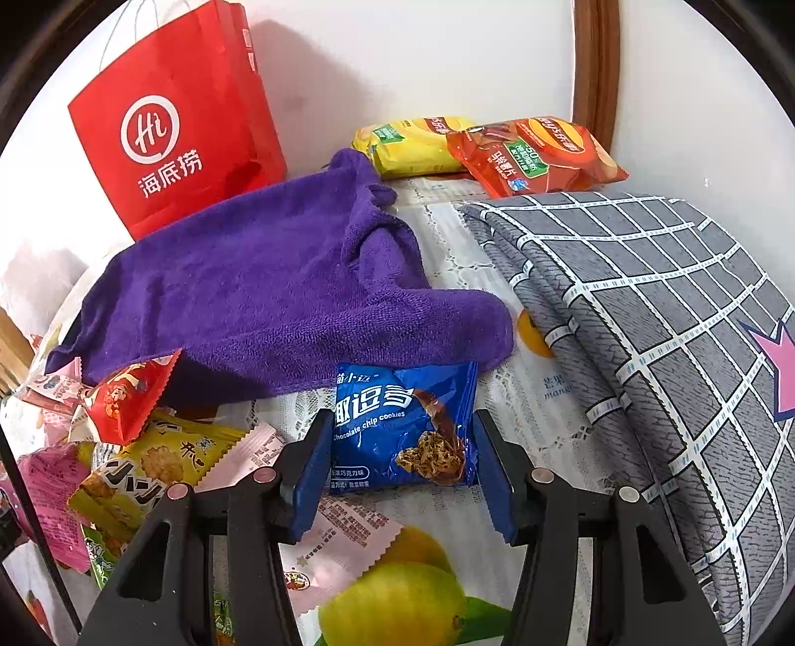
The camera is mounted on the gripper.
Any idea how wide the blue packet at pixel (401,425) is? Measured across, the blue packet at pixel (401,425) comes to 49 mm.
I need to know which is nearer the camera, the blue packet at pixel (401,425) or the orange bag at pixel (539,153). Of the two, the blue packet at pixel (401,425) and the orange bag at pixel (539,153), the one nearest the camera is the blue packet.
how far away is the blue packet at pixel (401,425) from the yellow bag at pixel (401,149) The real-world distance between the yellow bag at pixel (401,149) and the blue packet at pixel (401,425) is approximately 276 mm.
